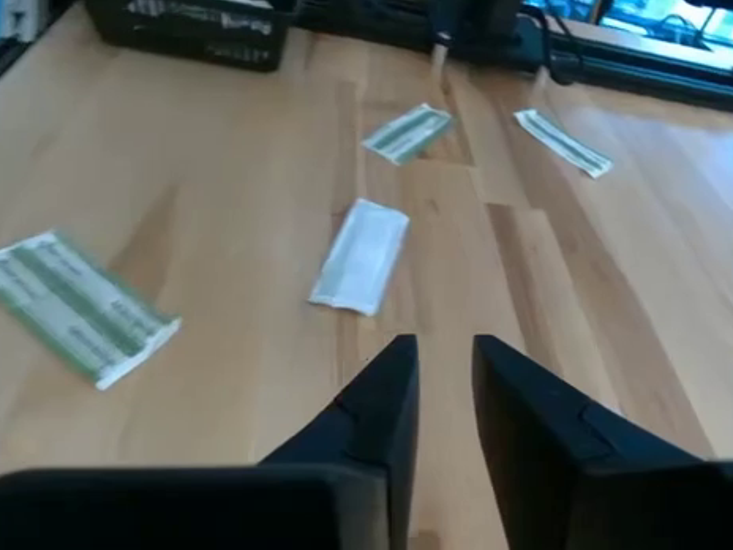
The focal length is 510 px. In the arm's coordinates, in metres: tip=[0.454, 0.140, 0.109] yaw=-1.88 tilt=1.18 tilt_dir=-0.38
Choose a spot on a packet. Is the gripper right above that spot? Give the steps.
Packet: pixel (360, 253)
Spot straight below the gripper: (378, 543)
Gap right in the picture ≈ -0.017 m
Gap up in the picture ≈ 0.148 m
Picture right, in the arm's axes = (cos(yaw), sin(yaw)) = (cos(-1.88), sin(-1.88)) = (-0.304, -0.953)
Picture up, in the arm's axes = (-sin(yaw), cos(yaw)) = (0.953, -0.304)
Move = gap right × picture right + gap up × picture up = -0.017 × (-0.304, -0.953) + 0.148 × (0.953, -0.304) = (0.146, -0.029) m
New position = tip + move = (0.454, 0.140) + (0.146, -0.029) = (0.600, 0.111) m
Length of the move = √(0.146² + (-0.029)²) = 0.149 m
Lined up (within 0.02 m)? 0.149 ≥ 0.02, so no
